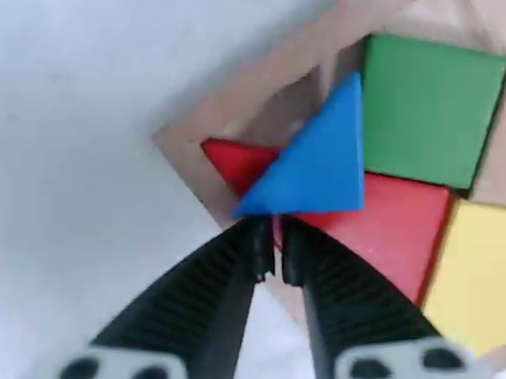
An arrow in the image starts at the red triangle at pixel x=395, y=233 and ends at the small blue triangle at pixel x=315, y=176. Ignoring vertical movement, which way does it point, left or right? Left.
Starting from the centre of the picture, which direction leads away from the green square, right or left? Left.
With y measured downward from the top of the image, whose center has the lower y number, the red triangle at pixel x=395, y=233 or the green square? The green square.
From the camera's view, the space between the small blue triangle at pixel x=315, y=176 and the green square lies on which side of the small blue triangle at pixel x=315, y=176, left or right? Right.
Using screen coordinates where y increases downward, is the dy needed to move a cursor from the red triangle at pixel x=395, y=233 to the small blue triangle at pixel x=315, y=176 positive or negative? Negative.
